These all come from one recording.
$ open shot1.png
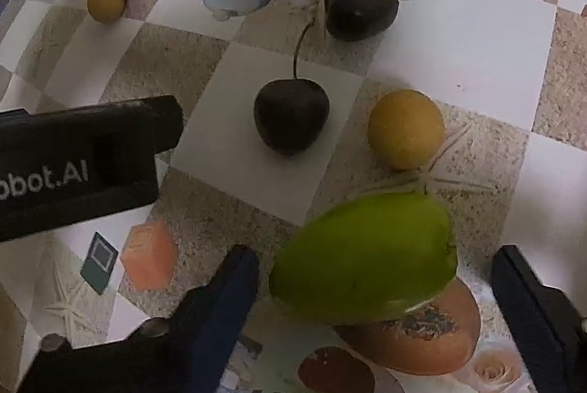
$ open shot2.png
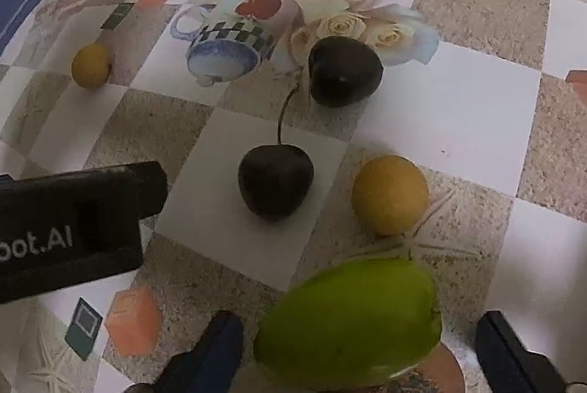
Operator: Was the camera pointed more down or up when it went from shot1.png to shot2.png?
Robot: up
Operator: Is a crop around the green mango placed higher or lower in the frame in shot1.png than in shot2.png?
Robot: higher
